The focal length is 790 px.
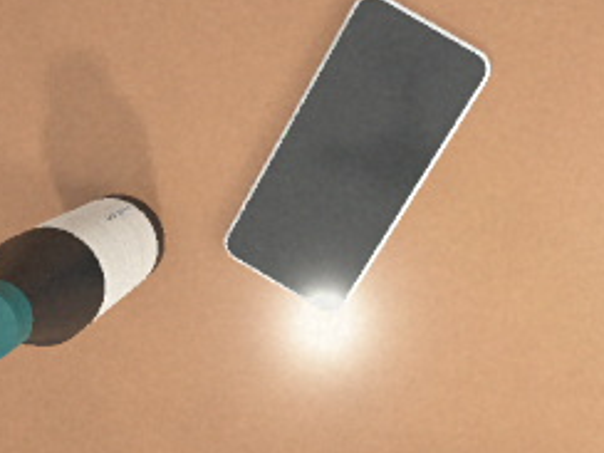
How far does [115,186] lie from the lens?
445 mm

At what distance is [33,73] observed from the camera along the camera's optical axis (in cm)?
43.8

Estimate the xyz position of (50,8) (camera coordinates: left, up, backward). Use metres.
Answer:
(0.137, 0.119, -0.430)

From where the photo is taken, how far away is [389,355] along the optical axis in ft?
1.46

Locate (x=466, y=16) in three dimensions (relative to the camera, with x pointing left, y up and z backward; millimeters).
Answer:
(-82, 104, -404)

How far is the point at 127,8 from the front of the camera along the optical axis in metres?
0.42

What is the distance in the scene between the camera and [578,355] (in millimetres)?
430

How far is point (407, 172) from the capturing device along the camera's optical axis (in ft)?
1.36

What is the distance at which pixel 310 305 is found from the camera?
444 mm

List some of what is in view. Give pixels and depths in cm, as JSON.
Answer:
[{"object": "bottle", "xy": [58, 278], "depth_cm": 32.7}, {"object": "phone", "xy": [355, 152], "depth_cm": 41.6}]

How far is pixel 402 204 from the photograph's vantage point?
1.372 feet
